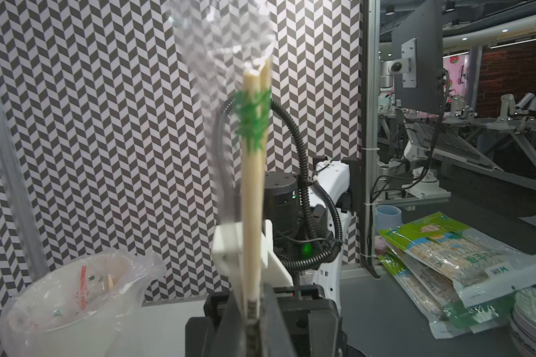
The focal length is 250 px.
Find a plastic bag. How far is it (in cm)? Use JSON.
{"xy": [57, 329], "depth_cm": 36.5}
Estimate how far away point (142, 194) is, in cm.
69.7
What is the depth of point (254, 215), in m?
0.060
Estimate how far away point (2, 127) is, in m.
0.627
